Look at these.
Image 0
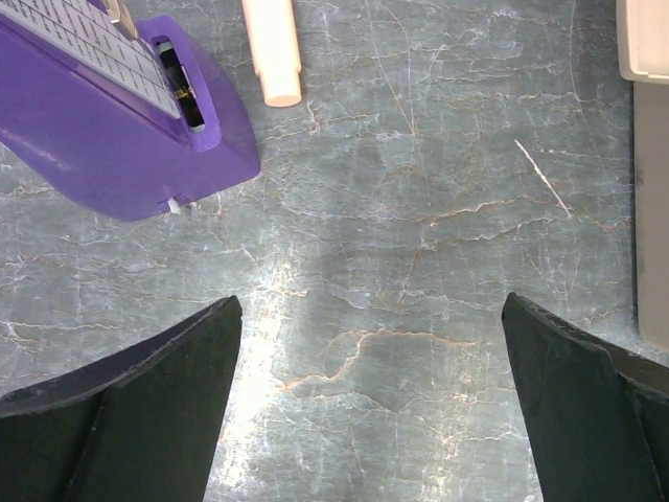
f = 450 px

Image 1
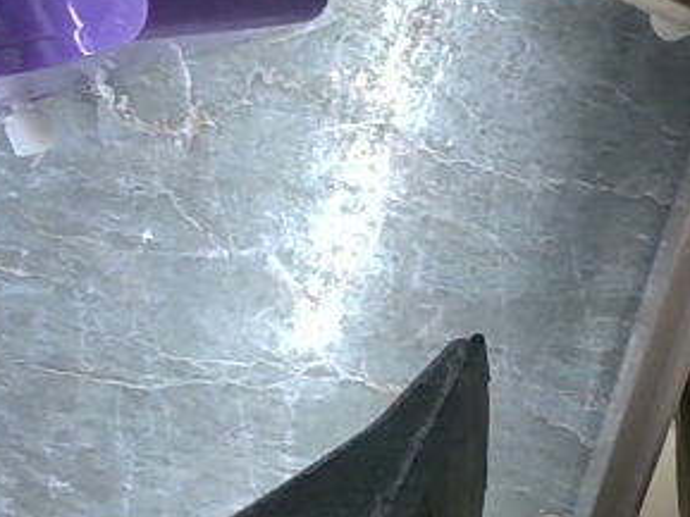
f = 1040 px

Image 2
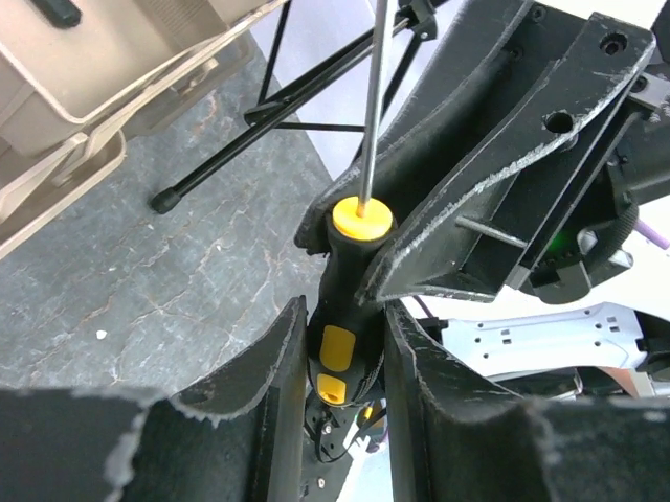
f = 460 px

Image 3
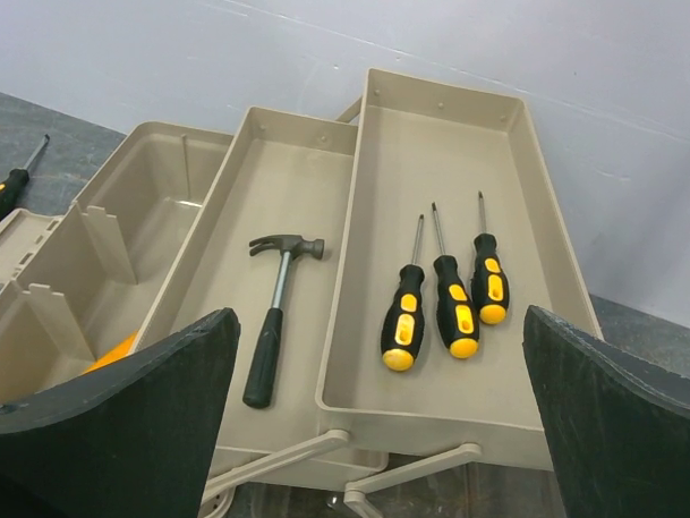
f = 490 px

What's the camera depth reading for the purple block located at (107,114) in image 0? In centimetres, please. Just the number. 19.9
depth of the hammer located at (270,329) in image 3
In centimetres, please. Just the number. 37.4
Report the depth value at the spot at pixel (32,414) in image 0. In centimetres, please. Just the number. 6.4
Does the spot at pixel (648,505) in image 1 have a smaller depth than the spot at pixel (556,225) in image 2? No.
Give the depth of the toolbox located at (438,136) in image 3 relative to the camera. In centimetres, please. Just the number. 50.0
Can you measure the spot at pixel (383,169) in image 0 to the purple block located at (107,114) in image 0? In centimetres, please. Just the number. 17.6
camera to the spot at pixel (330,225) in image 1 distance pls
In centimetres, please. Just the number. 22.7
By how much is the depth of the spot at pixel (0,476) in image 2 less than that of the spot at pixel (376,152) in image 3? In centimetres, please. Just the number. 43.0
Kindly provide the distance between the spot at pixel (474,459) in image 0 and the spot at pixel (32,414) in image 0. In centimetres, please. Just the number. 30.8
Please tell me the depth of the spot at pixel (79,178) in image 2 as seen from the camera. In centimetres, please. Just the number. 25.8
